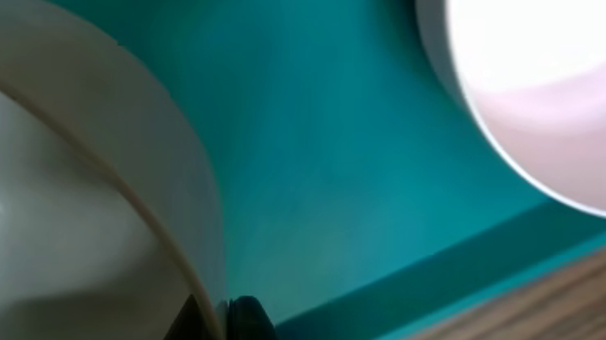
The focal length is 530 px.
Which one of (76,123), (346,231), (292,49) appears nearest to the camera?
(76,123)

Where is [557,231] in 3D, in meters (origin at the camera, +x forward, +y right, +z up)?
(0.189, 0.082, -0.020)

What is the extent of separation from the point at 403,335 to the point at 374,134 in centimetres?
6.7

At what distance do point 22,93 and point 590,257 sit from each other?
0.21 metres

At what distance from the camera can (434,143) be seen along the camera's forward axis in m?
0.18

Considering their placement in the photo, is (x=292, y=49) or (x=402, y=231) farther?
(x=402, y=231)

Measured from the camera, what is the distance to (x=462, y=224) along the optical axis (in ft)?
0.63

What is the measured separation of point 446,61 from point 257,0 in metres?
0.06

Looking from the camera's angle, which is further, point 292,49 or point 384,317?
point 384,317

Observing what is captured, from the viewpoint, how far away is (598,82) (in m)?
0.18

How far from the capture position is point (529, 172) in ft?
0.46

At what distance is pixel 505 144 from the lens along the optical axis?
5.94 inches

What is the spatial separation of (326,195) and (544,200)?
7.4cm

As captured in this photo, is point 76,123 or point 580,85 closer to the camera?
point 76,123

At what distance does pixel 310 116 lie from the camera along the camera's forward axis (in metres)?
0.17

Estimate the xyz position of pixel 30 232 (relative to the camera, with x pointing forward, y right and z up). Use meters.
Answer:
(0.135, -0.073, -0.017)

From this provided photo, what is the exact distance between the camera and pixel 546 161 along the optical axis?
160mm

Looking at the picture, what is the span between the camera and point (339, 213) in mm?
184

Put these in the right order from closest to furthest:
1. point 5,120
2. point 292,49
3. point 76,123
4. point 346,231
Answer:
point 76,123, point 5,120, point 292,49, point 346,231

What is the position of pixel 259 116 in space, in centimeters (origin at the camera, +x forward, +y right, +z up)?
(16.9, -1.4, 1.7)

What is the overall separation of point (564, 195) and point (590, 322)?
10.2 centimetres

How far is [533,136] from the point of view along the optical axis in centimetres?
17.2

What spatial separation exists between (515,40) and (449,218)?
62mm
